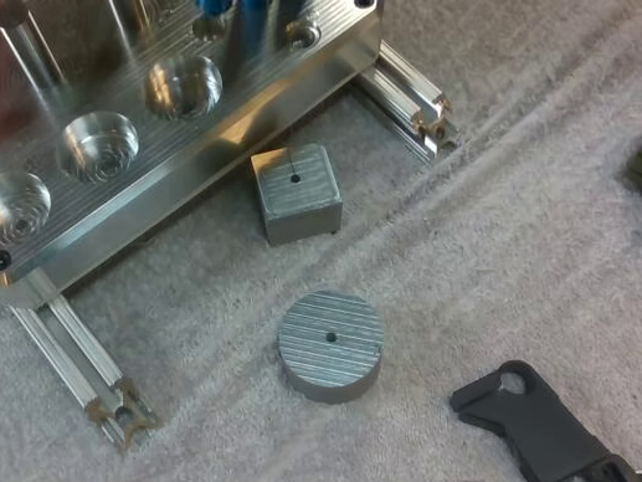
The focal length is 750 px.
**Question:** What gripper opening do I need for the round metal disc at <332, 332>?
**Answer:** approx. 4.9 centimetres

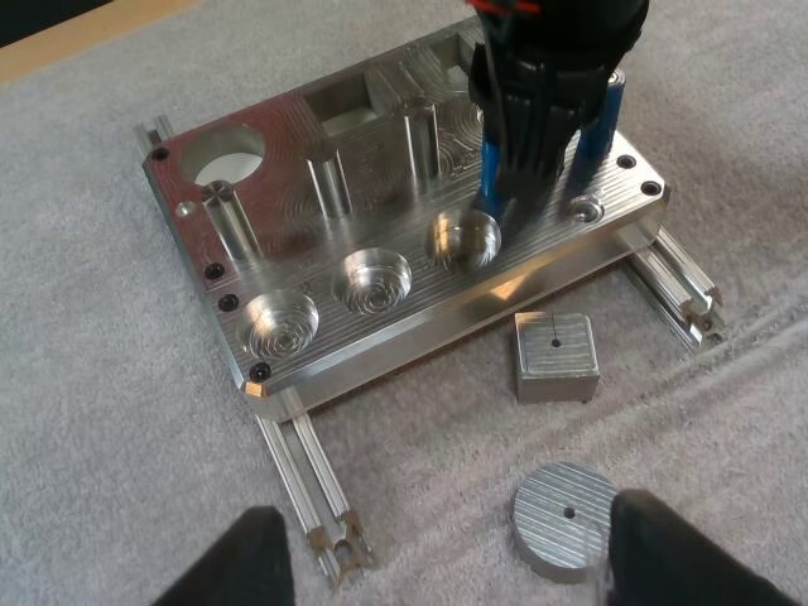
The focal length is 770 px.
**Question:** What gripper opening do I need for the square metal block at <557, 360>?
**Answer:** approx. 3.9 centimetres

